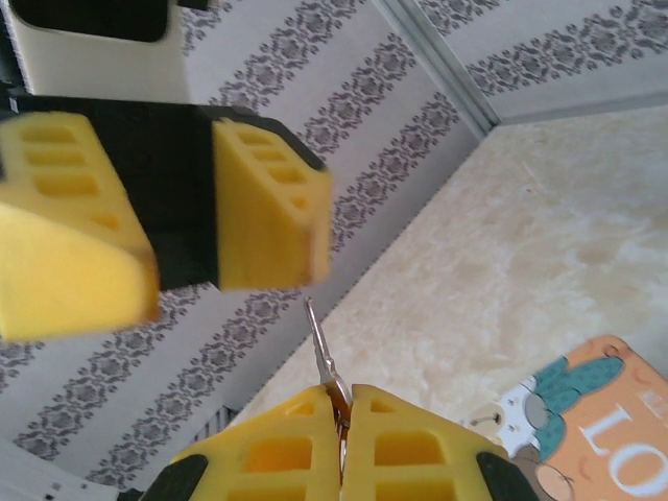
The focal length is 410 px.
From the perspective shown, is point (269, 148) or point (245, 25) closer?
point (269, 148)

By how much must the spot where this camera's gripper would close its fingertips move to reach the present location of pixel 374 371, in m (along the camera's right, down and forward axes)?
(0.049, 0.108, 0.414)

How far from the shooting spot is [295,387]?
24.25 inches

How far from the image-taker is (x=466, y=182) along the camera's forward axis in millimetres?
665

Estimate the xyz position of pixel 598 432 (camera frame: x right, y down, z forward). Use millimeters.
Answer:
(139, 93, 213)

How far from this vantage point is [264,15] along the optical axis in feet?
2.132

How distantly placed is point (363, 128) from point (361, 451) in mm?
719

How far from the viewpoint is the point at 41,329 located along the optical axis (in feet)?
0.260

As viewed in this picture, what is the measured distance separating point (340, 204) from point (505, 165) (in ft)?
0.931

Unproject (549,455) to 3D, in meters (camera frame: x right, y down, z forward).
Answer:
(0.118, 0.110, 0.223)

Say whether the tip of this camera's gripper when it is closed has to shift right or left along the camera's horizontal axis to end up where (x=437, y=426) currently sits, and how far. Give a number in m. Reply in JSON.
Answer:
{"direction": "right", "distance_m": 0.018}

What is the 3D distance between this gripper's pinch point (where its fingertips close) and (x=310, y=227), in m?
0.042

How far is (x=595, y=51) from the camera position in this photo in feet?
1.680

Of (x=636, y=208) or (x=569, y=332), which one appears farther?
(x=636, y=208)

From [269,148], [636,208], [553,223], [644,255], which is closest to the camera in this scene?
[269,148]

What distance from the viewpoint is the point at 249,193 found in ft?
0.378

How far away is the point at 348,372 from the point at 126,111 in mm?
470

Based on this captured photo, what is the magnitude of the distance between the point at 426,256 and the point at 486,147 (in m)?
0.239

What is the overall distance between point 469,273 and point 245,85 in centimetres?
46.0

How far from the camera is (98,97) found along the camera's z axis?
0.130m

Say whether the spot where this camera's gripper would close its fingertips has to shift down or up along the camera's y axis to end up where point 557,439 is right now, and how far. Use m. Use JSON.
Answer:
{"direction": "down", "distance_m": 0.067}

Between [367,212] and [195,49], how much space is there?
391 millimetres

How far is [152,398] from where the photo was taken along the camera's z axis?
72.2 centimetres

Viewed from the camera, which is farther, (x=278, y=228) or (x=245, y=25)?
(x=245, y=25)

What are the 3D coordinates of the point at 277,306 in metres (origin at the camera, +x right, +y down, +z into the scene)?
(-0.104, 0.094, 0.753)

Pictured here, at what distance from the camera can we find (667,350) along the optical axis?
0.285 m

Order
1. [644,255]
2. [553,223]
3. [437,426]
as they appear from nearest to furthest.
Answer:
1. [437,426]
2. [644,255]
3. [553,223]
